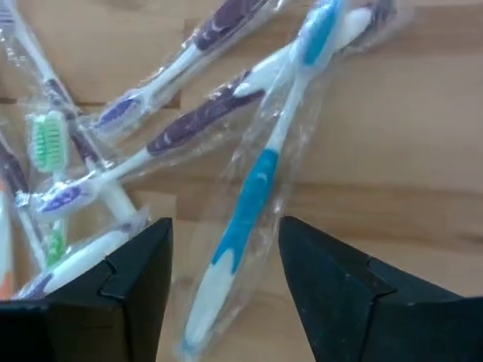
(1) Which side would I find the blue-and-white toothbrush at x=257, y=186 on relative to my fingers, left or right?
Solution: right
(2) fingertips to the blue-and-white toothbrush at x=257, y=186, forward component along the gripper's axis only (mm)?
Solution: 40 mm
